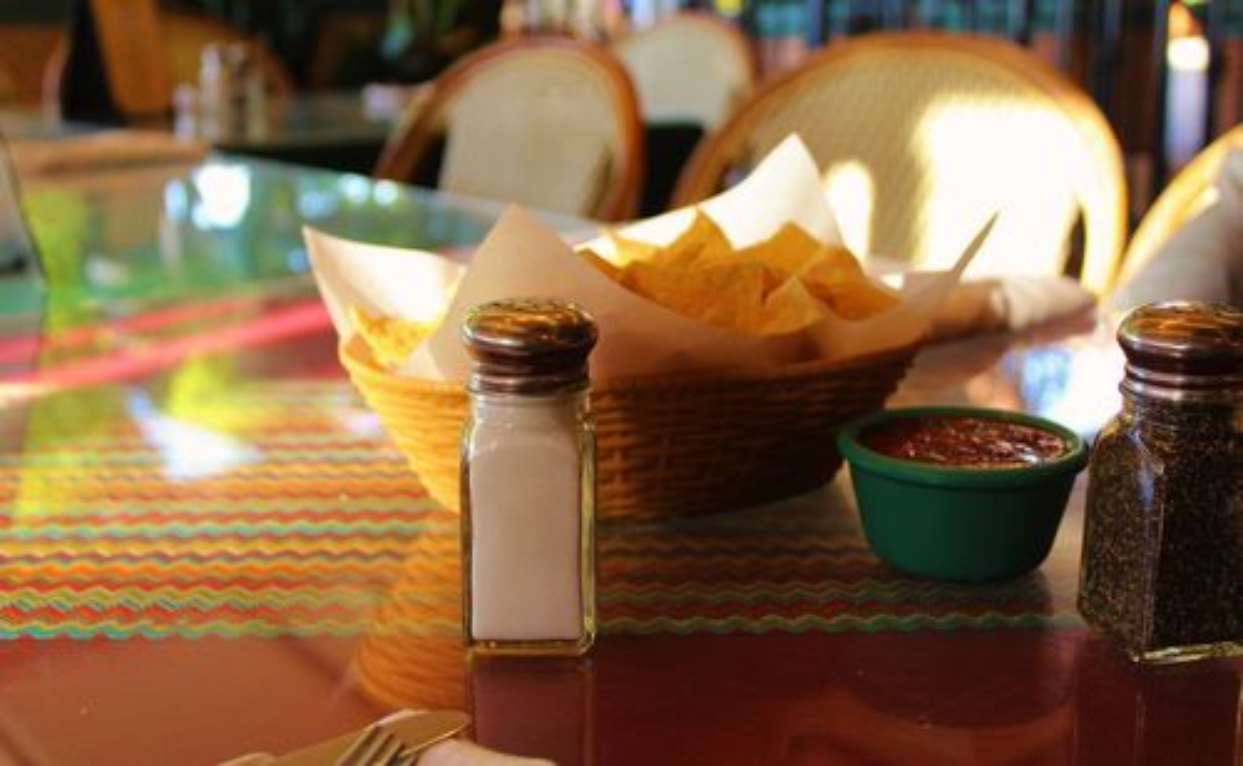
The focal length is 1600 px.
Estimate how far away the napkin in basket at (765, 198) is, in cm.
80.0
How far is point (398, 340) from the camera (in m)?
0.848
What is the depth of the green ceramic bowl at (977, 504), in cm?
72.8
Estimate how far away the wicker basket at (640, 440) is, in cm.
81.5
